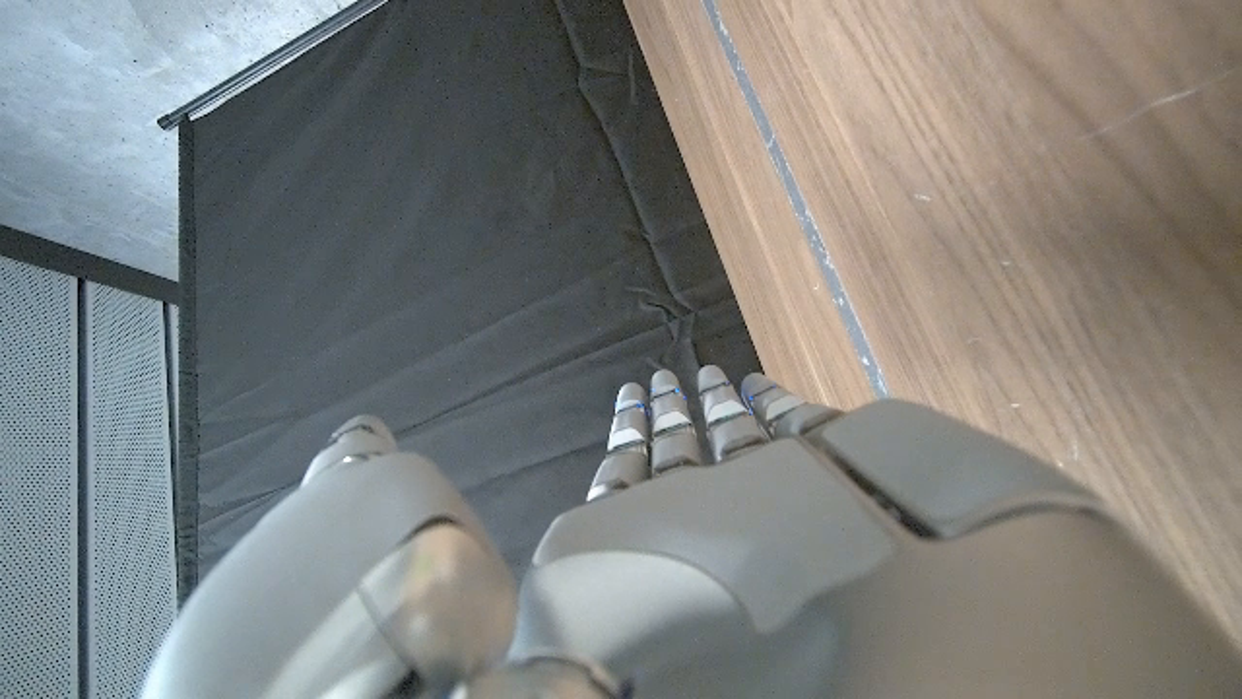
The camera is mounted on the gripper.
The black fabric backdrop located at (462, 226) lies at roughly 65.7 centimeters from the camera.
